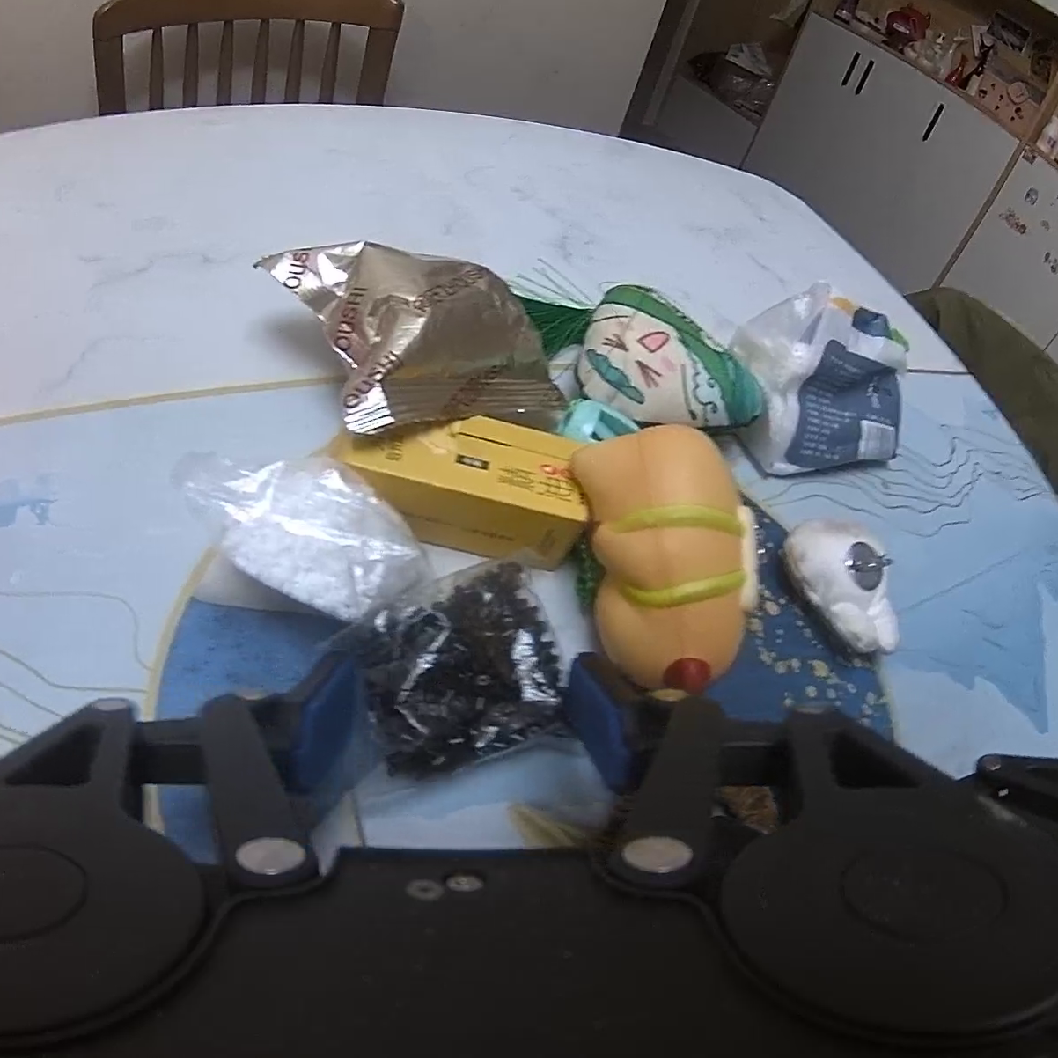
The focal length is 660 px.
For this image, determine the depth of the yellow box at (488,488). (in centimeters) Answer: 18 centimeters
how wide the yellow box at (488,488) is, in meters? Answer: 0.04 meters
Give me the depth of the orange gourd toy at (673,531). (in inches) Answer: 6 inches
